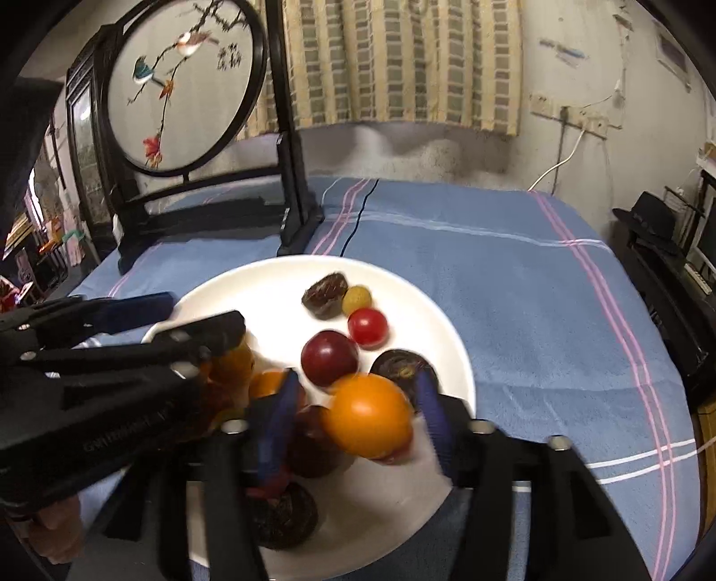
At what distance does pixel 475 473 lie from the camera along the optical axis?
0.206 feet

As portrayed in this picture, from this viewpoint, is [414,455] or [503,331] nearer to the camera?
[414,455]

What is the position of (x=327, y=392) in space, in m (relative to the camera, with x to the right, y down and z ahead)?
(-0.021, 0.060, 0.178)

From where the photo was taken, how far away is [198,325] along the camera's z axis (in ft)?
0.333

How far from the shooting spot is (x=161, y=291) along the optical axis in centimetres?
29.1

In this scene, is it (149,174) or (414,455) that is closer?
(414,455)

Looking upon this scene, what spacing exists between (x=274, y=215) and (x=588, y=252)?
427 mm

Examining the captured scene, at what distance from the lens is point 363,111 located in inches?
29.93

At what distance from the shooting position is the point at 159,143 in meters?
0.264

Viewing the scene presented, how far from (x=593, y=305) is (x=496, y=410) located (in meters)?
0.178

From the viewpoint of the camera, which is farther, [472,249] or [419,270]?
[472,249]

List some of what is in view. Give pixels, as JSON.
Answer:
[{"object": "round embroidered screen", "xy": [184, 85]}]

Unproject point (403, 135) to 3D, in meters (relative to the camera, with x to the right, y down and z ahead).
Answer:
(0.151, -0.577, 0.806)

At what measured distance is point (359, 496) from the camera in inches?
4.98

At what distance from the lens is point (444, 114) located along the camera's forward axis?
1.964ft

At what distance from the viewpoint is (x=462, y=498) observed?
12.1cm

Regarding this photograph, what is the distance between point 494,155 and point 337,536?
3.381 ft
